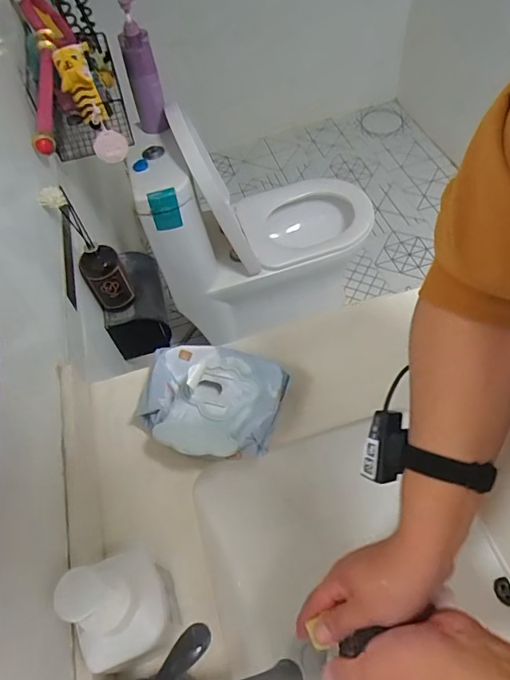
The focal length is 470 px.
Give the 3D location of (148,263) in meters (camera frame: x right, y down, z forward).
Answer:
(-0.254, -0.182, 1.107)

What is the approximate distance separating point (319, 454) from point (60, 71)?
0.911m

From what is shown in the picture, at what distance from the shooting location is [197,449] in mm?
538

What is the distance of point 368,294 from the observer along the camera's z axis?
195.2cm

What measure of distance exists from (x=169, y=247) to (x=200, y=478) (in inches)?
32.55

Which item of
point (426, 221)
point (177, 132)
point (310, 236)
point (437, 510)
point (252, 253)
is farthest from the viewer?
point (426, 221)

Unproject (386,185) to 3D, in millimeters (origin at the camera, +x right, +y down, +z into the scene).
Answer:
(663, -780, 2347)

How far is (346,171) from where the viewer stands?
2493 mm

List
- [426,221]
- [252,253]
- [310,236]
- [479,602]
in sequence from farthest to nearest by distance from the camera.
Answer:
[426,221]
[310,236]
[252,253]
[479,602]

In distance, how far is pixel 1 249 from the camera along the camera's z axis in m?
1.133

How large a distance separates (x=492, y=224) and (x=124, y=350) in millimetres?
849

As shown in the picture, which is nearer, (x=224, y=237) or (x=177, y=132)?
(x=177, y=132)

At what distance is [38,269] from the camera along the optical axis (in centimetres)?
119.1

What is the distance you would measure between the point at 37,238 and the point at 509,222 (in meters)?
1.091

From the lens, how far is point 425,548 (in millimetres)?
410

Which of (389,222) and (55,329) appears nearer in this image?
(55,329)

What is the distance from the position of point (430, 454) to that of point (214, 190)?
1276mm

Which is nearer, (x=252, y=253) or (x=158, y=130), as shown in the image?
(x=158, y=130)

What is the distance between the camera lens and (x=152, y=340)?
102.9 cm

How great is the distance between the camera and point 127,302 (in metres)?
0.978

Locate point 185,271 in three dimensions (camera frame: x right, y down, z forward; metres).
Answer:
(-0.208, -0.203, 1.380)

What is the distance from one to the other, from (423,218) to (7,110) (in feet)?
5.644

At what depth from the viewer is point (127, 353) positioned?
1.045m
